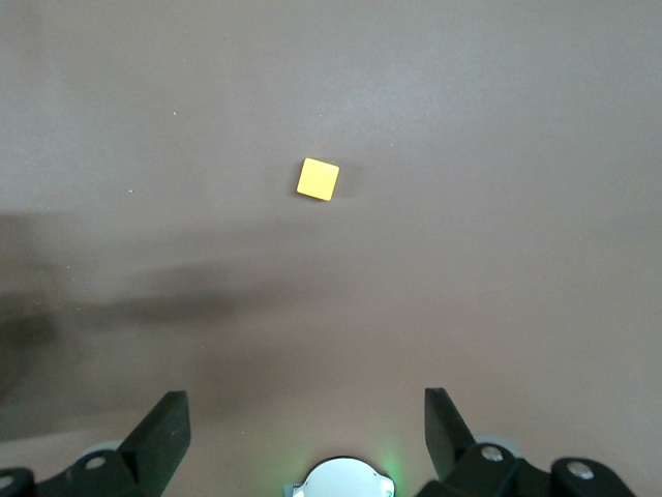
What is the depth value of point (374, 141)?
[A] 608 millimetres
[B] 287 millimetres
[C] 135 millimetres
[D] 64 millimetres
A
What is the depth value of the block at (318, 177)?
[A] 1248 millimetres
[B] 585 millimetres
B
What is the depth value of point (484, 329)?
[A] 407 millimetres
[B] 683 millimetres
B
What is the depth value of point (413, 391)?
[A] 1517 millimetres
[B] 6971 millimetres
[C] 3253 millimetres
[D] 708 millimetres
D
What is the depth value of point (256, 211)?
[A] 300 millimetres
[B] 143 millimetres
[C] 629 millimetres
C
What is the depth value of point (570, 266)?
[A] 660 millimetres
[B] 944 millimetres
A
